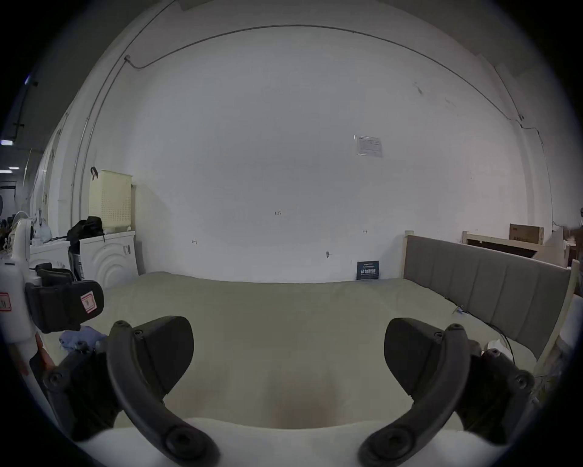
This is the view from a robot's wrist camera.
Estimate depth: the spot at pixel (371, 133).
That's 1.080m.
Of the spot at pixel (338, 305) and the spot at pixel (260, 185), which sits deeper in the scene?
The spot at pixel (260, 185), I'd say.
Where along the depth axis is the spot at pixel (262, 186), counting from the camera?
Depth: 1.116m.
